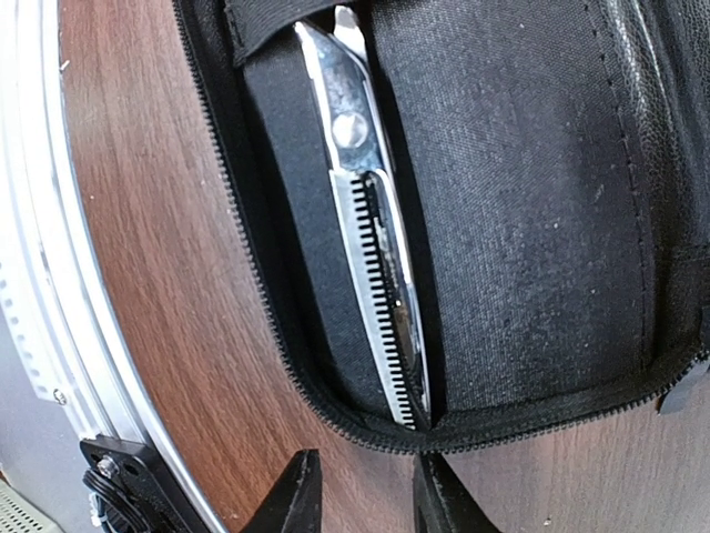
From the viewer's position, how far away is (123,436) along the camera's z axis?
0.477 feet

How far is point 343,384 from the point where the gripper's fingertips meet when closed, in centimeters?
2.6

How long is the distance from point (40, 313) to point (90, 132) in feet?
0.343

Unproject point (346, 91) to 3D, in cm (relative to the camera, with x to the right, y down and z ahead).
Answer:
(-0.3, -3.4, 6.8)

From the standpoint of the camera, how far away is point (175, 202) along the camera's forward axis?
0.335ft

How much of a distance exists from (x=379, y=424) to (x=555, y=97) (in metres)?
0.082

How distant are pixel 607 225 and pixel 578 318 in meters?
0.021

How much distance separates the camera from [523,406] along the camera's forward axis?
0.078 metres

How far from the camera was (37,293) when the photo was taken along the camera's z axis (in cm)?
14.0

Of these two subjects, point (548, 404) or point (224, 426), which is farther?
point (224, 426)

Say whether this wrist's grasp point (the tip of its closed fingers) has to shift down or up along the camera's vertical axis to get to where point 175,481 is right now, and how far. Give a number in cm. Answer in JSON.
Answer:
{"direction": "down", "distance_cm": 4.8}

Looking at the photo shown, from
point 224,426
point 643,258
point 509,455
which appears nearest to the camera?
point 643,258

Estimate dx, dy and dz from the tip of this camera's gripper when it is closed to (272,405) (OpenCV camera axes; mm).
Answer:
(-29, -10, 18)

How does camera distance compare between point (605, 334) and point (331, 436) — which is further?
point (331, 436)

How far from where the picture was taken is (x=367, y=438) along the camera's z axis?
8.2 centimetres

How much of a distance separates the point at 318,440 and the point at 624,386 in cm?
8.8

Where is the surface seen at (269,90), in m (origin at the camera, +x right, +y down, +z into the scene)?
(-0.020, -0.038, 0.075)

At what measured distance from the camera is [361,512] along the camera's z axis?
11.4 centimetres

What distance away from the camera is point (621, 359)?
0.070 metres

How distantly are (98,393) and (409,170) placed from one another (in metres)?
0.172

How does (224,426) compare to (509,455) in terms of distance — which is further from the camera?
(224,426)

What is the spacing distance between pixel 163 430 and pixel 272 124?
13.1 centimetres

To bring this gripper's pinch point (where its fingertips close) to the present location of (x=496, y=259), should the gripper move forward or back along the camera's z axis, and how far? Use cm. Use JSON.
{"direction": "back", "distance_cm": 1.8}

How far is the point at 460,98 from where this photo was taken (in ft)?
0.224

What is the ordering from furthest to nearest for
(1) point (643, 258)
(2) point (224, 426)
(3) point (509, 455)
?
1. (2) point (224, 426)
2. (3) point (509, 455)
3. (1) point (643, 258)

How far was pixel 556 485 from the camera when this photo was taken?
0.298 ft

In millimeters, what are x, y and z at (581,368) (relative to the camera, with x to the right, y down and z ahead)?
(51, 24, 74)
